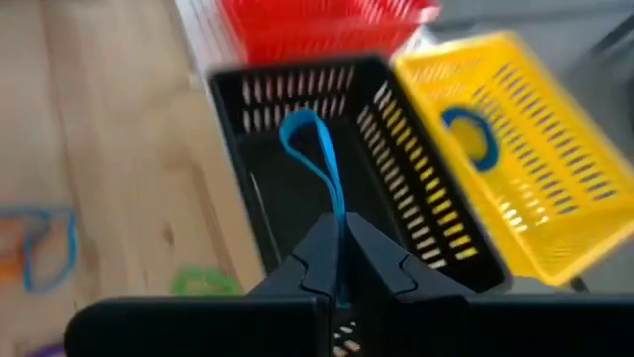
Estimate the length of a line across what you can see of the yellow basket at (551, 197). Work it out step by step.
Real size ≈ 15.3 cm
Edge pixels: (465, 41), (595, 260)
Apparent size = √((595 - 465)² + (260 - 41)²) = 255 px
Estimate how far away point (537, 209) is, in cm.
24.5
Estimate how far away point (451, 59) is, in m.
0.220
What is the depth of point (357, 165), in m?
0.224
